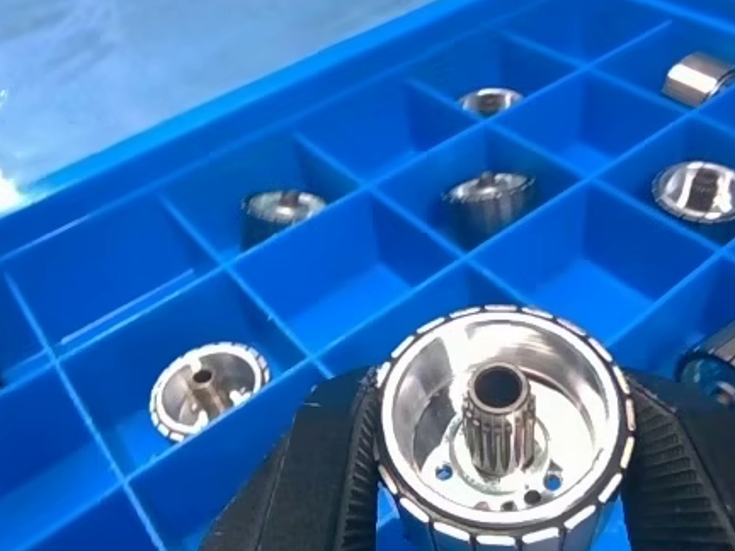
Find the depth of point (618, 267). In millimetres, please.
About 230 millimetres.
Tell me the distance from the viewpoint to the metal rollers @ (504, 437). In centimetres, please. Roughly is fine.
About 8 centimetres.
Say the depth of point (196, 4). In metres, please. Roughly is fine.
About 0.48 metres.
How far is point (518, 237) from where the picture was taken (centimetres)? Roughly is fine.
About 21 centimetres.
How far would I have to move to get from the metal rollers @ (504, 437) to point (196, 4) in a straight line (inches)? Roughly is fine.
About 18 inches.
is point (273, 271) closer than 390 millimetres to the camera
Yes.
